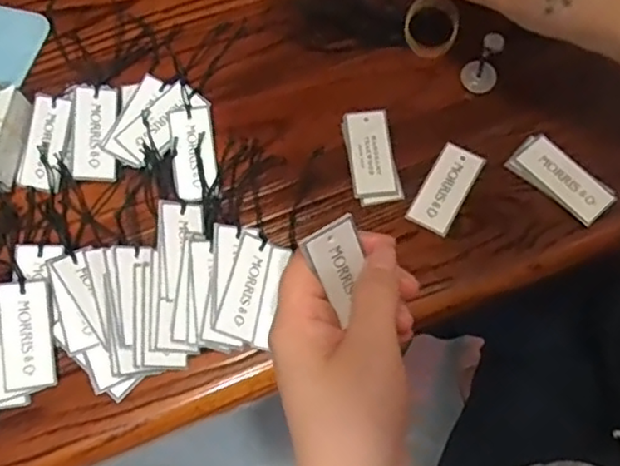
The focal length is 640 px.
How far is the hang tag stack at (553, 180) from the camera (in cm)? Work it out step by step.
Edges: (519, 146), (602, 213)
Actual size: about 6.1 cm
Apparent size = sqrt((602 - 519)^2 + (213 - 146)^2) = 107 px
Depth = focal length * actual size / apparent size = 640 * 6.1 / 107 = 36.5 cm
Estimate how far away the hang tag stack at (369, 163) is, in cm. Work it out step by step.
Edges: (362, 111), (381, 203)
Actual size: about 5.6 cm
Apparent size = sqrt((381 - 362)^2 + (203 - 111)^2) = 94 px
Depth = focal length * actual size / apparent size = 640 * 5.6 / 94 = 38.1 cm
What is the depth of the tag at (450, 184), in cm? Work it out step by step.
Edges: (466, 150), (424, 227)
Actual size: about 5.2 cm
Apparent size = sqrt((466 - 424)^2 + (227 - 150)^2) = 88 px
Depth = focal length * actual size / apparent size = 640 * 5.2 / 88 = 37.8 cm
